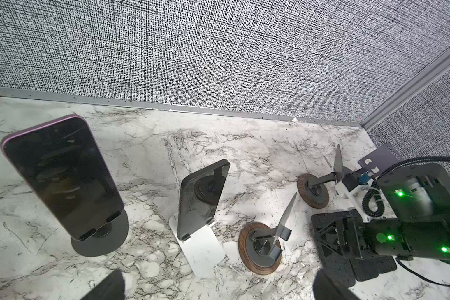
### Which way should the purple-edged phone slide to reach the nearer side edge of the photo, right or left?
Left.

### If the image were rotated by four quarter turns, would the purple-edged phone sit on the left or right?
Left.

